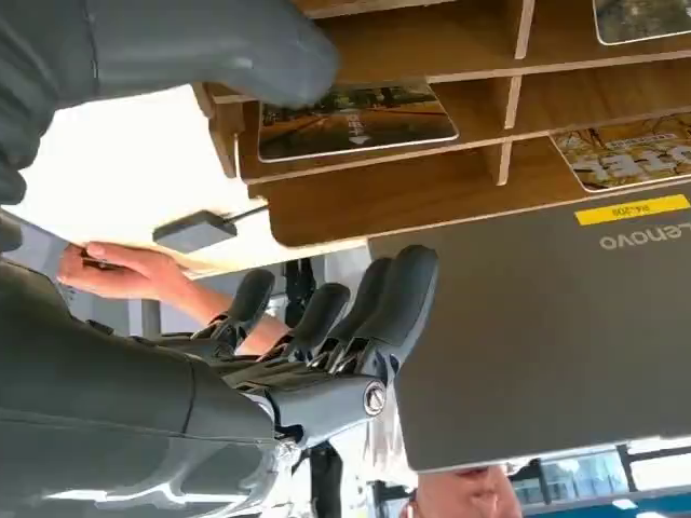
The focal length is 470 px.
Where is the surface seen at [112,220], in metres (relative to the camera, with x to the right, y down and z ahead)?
(-0.218, -0.036, 0.433)

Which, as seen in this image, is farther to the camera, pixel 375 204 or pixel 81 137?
pixel 81 137

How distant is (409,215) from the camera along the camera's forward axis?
0.193 metres

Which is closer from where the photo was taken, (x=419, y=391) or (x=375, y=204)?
(x=375, y=204)

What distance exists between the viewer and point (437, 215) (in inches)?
7.57

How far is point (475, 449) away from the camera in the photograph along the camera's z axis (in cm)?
24.5

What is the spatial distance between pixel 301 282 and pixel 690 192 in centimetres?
206.8

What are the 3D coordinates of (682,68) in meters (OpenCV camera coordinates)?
(0.125, -0.071, 0.173)

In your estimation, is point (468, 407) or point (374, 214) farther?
point (468, 407)

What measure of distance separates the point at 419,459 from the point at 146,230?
1.148 feet

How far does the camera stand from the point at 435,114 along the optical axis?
0.445 ft

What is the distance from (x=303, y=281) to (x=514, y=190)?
2167 mm

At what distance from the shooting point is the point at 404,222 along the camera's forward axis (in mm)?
192

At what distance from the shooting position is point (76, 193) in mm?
380

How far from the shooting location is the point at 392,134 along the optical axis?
0.129 m

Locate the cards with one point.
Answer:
(358, 116)

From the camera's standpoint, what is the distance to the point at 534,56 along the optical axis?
15.2 centimetres

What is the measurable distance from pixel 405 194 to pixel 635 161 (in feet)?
0.272
